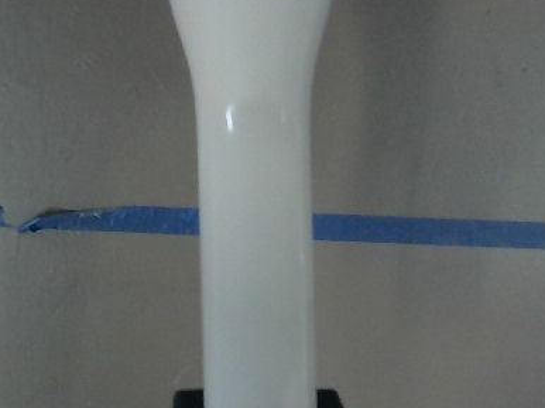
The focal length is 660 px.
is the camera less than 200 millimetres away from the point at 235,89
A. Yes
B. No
A
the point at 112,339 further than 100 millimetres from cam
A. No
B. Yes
B
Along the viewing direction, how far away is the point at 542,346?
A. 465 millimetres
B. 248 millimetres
B
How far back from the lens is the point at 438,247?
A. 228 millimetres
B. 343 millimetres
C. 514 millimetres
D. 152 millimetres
A
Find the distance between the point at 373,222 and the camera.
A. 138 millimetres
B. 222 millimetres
B
